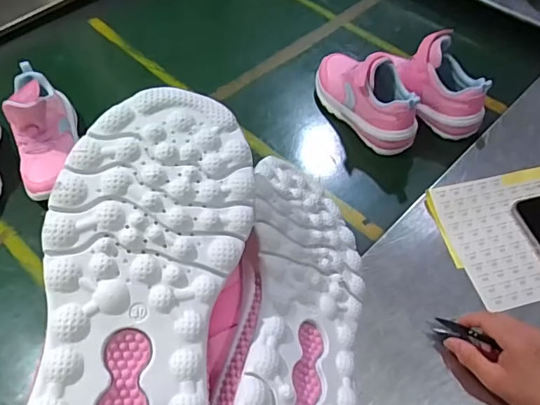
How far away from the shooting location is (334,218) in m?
0.32

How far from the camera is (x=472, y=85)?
0.66 metres

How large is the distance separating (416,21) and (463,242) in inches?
18.98

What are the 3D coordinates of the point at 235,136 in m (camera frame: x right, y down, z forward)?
(-0.018, -0.034, 0.245)

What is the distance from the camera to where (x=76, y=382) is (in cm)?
19.0

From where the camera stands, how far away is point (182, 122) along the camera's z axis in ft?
0.78

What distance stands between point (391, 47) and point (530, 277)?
47.0 centimetres

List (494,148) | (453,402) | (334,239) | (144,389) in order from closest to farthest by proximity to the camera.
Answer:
(144,389) < (334,239) < (453,402) < (494,148)

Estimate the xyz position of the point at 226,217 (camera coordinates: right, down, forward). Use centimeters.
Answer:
(-2.0, 0.7, 22.5)

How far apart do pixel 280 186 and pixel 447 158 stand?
435 mm

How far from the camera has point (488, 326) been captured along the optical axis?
1.573 feet

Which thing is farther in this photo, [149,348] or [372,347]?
[372,347]

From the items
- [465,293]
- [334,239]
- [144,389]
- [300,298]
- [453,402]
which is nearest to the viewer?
[144,389]

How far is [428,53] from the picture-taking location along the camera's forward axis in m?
0.67

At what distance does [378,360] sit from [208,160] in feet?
1.20

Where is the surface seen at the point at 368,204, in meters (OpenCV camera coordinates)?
(0.136, 0.002, 0.656)

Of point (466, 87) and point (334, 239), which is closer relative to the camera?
point (334, 239)

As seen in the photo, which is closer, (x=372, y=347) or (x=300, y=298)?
(x=300, y=298)

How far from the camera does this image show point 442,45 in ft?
2.19

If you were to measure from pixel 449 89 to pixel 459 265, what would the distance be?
282 mm

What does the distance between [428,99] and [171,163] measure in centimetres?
55.5

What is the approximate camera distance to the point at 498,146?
654 millimetres

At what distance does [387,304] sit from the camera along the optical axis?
1.790 feet
